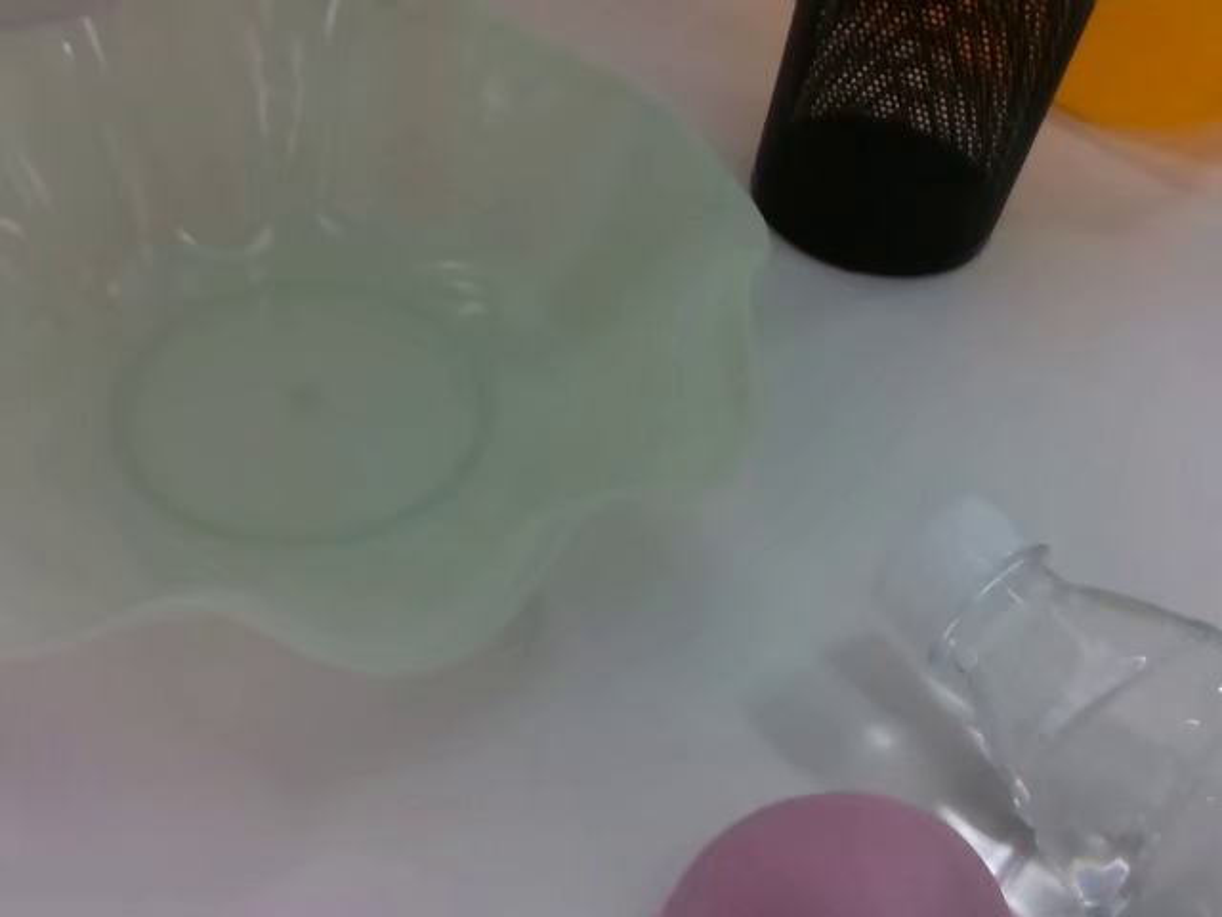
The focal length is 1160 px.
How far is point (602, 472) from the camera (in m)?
0.290
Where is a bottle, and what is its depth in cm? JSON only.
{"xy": [1083, 688], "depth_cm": 22.1}
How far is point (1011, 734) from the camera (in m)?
0.228
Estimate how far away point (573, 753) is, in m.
0.242
